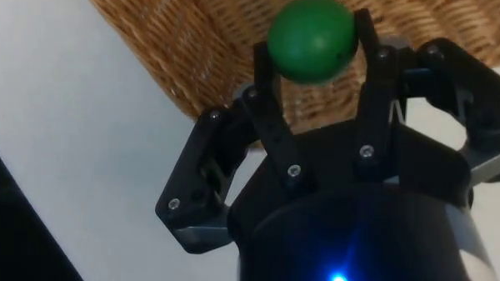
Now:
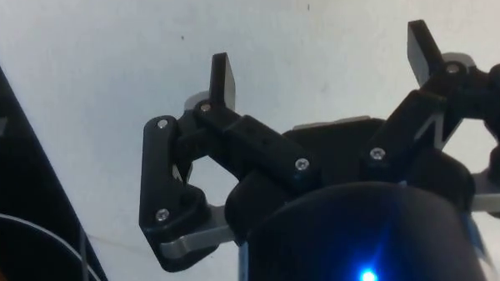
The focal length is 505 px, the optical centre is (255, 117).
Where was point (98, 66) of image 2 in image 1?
[128, 206]
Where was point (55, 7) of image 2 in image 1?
[83, 160]
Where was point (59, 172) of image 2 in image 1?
out of view
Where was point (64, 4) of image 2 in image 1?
[92, 157]
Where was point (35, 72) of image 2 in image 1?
[67, 213]
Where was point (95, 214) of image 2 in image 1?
out of view
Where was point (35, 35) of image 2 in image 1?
[65, 183]
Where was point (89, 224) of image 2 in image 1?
out of view
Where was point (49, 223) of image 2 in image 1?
out of view
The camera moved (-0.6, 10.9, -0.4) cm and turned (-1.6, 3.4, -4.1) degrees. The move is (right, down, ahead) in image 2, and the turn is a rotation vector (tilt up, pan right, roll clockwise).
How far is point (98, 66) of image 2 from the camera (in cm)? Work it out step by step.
Match in image 1: (128, 206)
Lens distortion: small
Corrected for the turn = (128, 206) rotated by (1.6, -3.4, 4.1) degrees = (91, 182)
Parallax in y = 182 - 66 = 116 px
Pixels from centre = 182 - 117 = 65 px
Depth = (focal length * move down - pixels from centre * move ahead) / parallax = (505 * 10.9 - 65 * (-0.4)) / 116 = (5504.5 - (-26)) / 116 = 5530.5 / 116 = 47.7 cm
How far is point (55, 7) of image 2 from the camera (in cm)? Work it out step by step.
Match in image 1: (83, 160)
Lens distortion: small
Corrected for the turn = (83, 160) rotated by (1.6, -3.4, 4.1) degrees = (47, 133)
Parallax in y = 133 - 7 = 126 px
Pixels from centre = 133 - 117 = 16 px
Depth = (focal length * move down - pixels from centre * move ahead) / parallax = (505 * 10.9 - 16 * (-0.4)) / 126 = (5504.5 - (-6.4)) / 126 = 5510.9 / 126 = 43.7 cm
